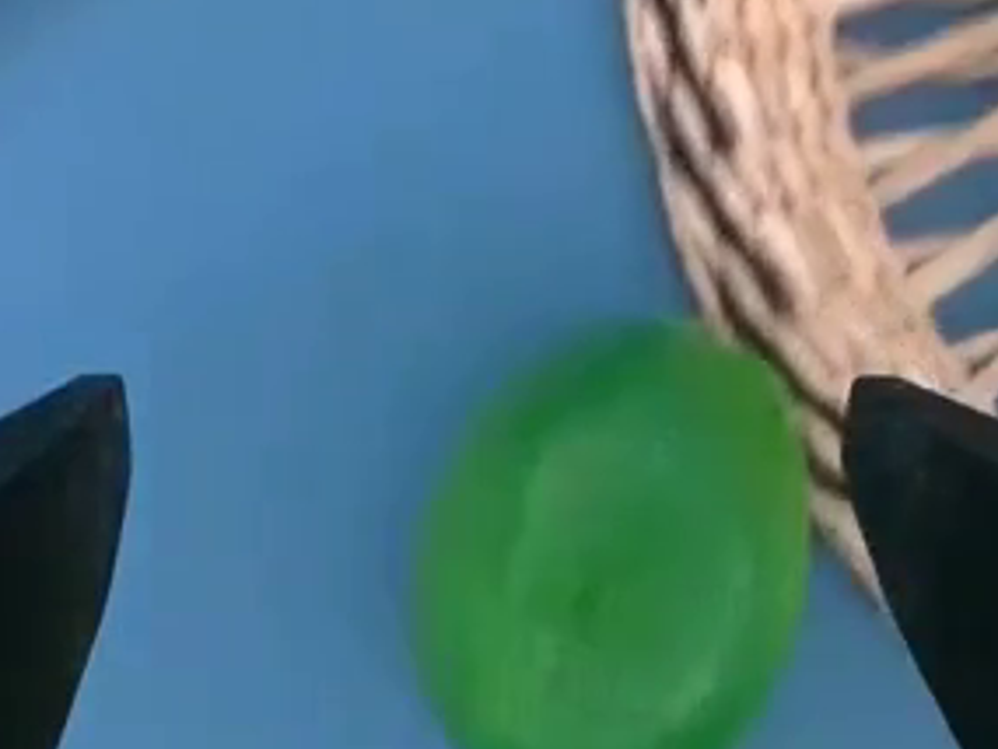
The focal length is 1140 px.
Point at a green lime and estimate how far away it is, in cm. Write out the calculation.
Location: (614, 558)
Edges: (414, 567), (807, 567)
Size in the image = 807 - 414 = 393 px
Real size ≈ 5.3 cm
Depth = focal length * real size / size in the image = 1140 * 5.3 / 393 = 15.4 cm
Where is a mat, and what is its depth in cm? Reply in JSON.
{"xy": [936, 204], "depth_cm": 16.9}
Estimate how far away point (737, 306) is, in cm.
16.9
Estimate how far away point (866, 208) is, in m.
0.168
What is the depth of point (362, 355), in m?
0.171
